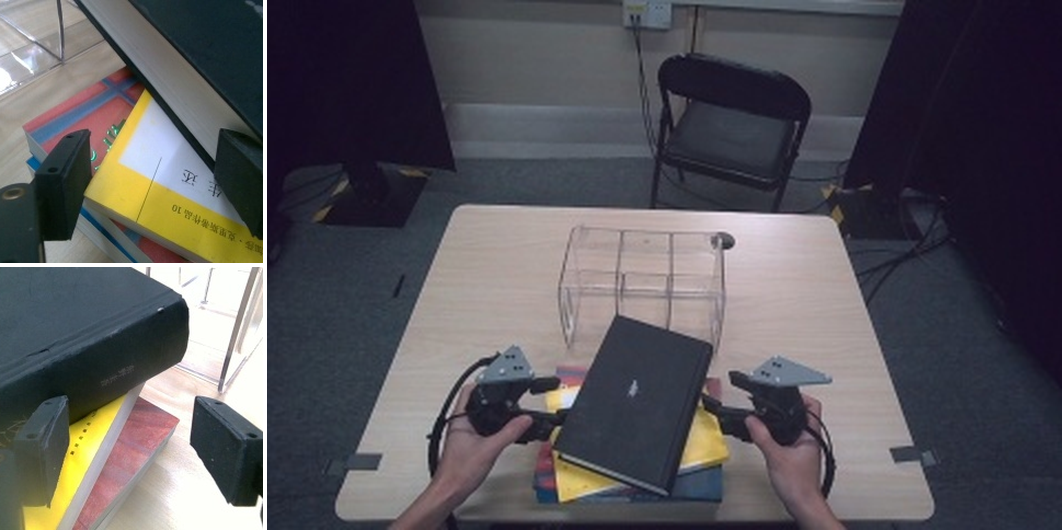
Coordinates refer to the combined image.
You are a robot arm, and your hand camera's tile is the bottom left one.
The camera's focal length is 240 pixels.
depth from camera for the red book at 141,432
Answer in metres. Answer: The depth is 0.129 metres.
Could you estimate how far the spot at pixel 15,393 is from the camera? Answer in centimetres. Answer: About 8.1 centimetres from the camera.
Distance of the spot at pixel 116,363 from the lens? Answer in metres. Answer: Around 0.115 metres.
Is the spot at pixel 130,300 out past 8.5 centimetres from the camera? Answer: yes
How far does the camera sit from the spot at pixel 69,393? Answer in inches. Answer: 3.7 inches or so.
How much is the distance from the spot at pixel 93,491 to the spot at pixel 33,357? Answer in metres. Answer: I get 0.067 metres.
